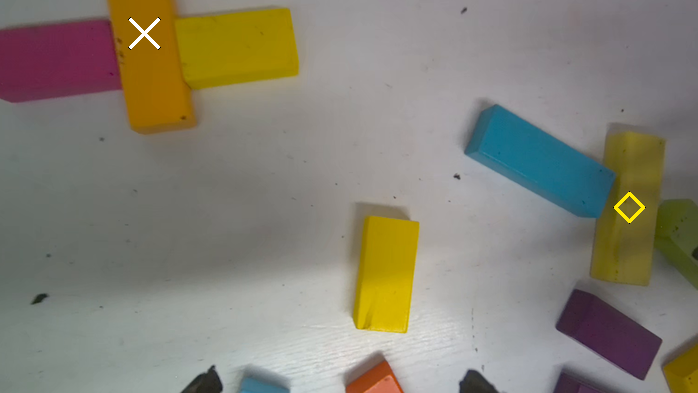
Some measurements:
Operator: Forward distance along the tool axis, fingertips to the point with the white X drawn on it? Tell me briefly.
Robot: 11.7 cm along the approach axis.
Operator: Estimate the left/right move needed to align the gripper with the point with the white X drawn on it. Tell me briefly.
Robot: Looks like 9.9 cm to the left.
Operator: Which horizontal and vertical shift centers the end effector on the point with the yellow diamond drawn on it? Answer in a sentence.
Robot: Shift it 18.2 cm to the right and 0.2 cm up.
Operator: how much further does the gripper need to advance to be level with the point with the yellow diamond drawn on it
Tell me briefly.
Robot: 11.3 cm ahead.
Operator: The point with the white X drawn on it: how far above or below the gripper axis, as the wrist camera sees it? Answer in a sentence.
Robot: Jog 9.2 cm up.
